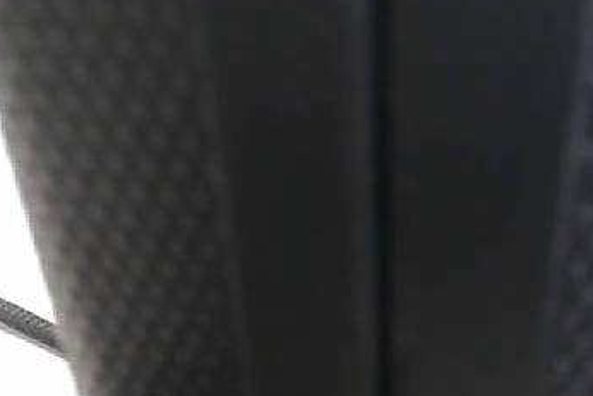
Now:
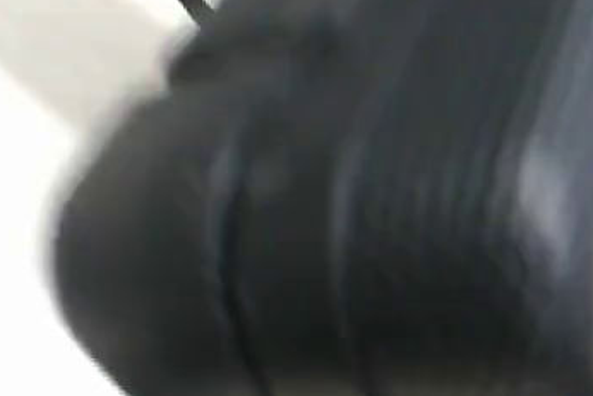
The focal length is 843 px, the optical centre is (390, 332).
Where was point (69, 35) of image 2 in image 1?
out of view
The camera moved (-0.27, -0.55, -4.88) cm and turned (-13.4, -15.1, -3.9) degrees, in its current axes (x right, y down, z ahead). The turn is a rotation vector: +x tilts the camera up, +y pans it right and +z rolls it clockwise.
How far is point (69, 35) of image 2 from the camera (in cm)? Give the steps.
Match in image 1: out of view, so can't triangulate
Estimated depth ≈ 33.3 cm
